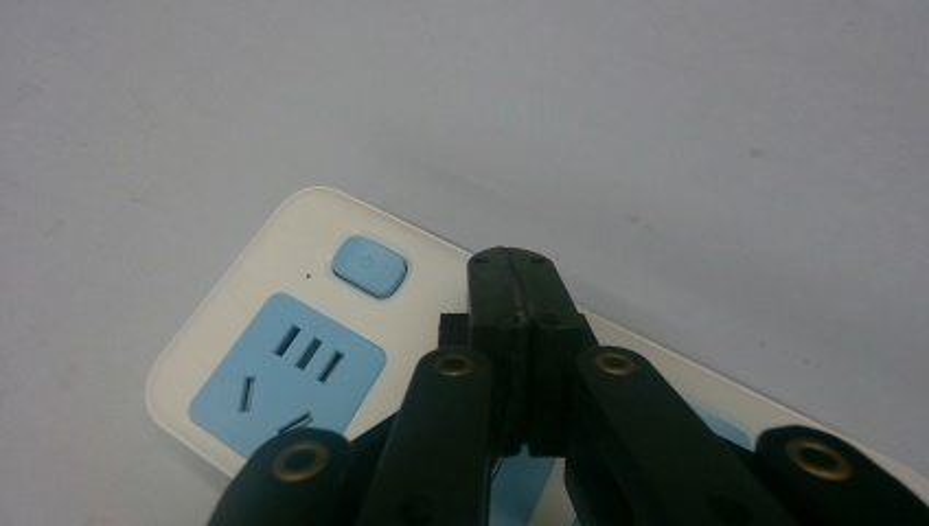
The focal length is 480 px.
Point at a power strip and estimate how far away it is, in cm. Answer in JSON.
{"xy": [294, 351], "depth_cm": 11.0}
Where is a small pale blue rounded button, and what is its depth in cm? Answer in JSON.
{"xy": [369, 266], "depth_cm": 11.6}
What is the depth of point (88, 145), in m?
0.18
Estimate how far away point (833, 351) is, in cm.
13.3
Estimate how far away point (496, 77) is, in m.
0.18
